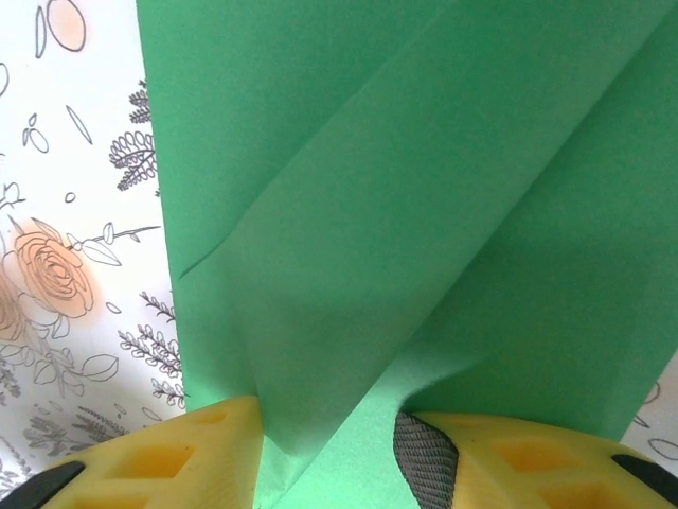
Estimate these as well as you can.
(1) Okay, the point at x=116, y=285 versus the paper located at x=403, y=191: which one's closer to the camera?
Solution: the paper located at x=403, y=191
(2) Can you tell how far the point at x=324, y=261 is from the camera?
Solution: 7.7 centimeters
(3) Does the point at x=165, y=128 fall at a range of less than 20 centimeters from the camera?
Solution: yes
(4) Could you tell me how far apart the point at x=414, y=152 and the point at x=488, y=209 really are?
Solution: 1.4 centimeters
